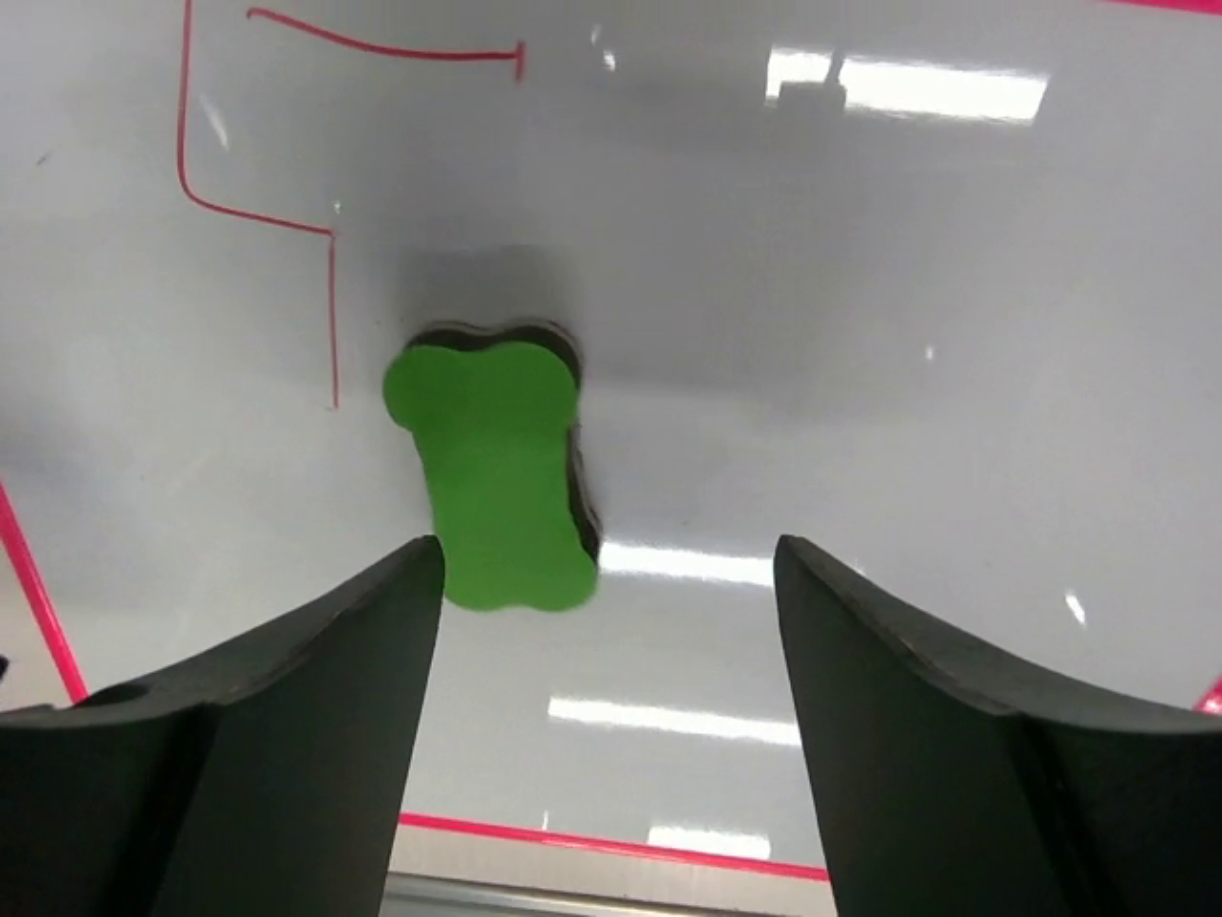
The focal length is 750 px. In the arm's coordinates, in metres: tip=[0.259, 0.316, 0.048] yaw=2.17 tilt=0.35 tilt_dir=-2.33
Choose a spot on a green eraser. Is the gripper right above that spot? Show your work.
Green eraser: at (485, 396)
Going straight down, the gripper lands at: (620, 459)
Error right in the image ≈ -0.027 m
Error up in the image ≈ 0.024 m
Image right, in the arm's axes = (cos(yaw), sin(yaw)) = (cos(2.17), sin(2.17)) = (-0.564, 0.826)
Image up, in the arm's axes = (-sin(yaw), cos(yaw)) = (-0.826, -0.564)
Move = error right · image right + error up · image up = -0.027 · (-0.564, 0.826) + 0.024 · (-0.826, -0.564) = (-0.005, -0.036) m
Goal = tip + move = (0.259, 0.316) + (-0.005, -0.036) = (0.254, 0.280) m
Distance to move = √((-0.005)² + (-0.036)²) = 0.036 m
Lined up (within 0.02 m)? 0.036 ≥ 0.02, so no
